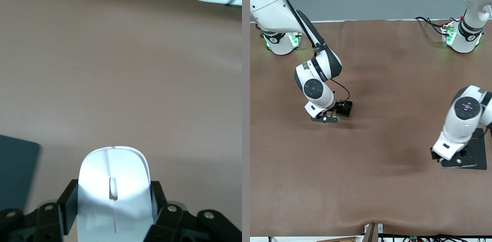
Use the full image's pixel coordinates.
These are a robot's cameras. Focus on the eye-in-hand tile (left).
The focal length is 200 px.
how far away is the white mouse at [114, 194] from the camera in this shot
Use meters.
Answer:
0.141 meters.
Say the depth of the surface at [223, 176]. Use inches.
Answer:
12.0 inches.
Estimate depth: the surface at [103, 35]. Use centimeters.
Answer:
35.4 centimeters.
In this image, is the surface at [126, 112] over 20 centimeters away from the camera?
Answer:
Yes.
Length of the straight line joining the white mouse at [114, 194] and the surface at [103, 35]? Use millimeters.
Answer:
298 millimeters.
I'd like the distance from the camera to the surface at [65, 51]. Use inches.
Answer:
13.9 inches.
